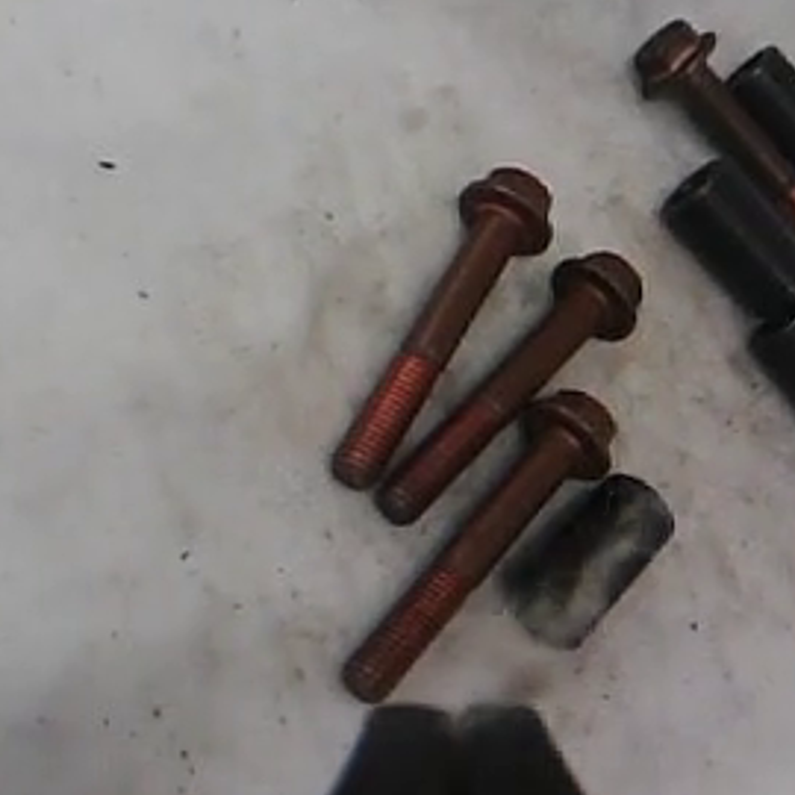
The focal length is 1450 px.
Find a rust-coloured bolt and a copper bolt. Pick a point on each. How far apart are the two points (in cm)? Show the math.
Rust-coloured bolt: pixel (569, 425), depth ≈ 28.0 cm
Copper bolt: pixel (672, 63), depth ≈ 32.4 cm
Gap across the image ≈ 8.5 cm
Depth gap = 32.4 - 28.0 = 4.4 cm
Distance = √(gap across the image² + depth gap²) = √(8.5² + 4.4²) = 9.6 cm
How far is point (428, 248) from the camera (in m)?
0.294
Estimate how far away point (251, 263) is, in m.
0.273
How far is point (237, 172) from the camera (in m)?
0.277
